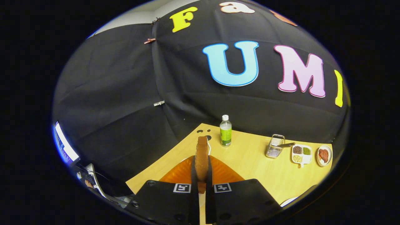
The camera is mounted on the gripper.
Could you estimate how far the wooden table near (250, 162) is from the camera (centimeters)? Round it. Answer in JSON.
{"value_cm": 42}
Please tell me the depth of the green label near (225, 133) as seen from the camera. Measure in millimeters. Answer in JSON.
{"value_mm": 519}
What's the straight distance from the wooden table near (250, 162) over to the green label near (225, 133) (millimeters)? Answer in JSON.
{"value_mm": 224}
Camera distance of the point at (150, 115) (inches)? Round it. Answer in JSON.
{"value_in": 29}
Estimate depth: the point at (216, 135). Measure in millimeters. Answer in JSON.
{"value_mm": 693}
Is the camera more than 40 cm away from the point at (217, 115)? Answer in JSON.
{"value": true}
